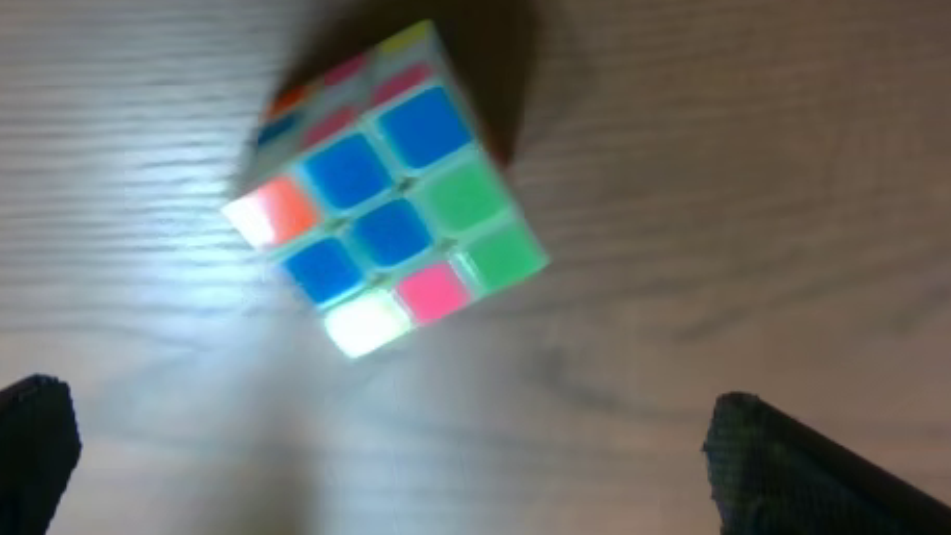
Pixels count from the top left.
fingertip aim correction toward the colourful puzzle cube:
2 mm left / 5 mm up.
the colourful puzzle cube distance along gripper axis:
66 mm.
